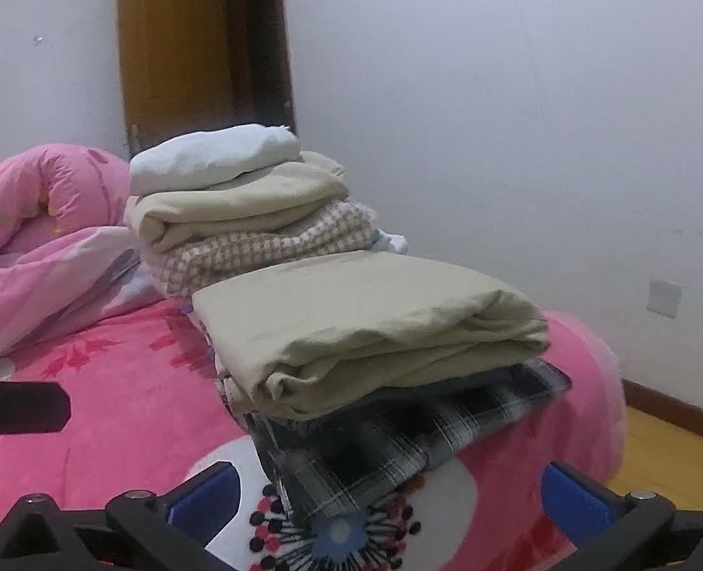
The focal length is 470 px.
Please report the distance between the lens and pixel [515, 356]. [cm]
31.8 centimeters
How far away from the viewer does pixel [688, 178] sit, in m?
0.825 meters
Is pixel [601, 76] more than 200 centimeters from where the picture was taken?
No
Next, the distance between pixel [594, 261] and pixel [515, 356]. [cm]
91.7 centimeters
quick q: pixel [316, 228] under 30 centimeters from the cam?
No
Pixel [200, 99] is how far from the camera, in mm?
2477 millimeters
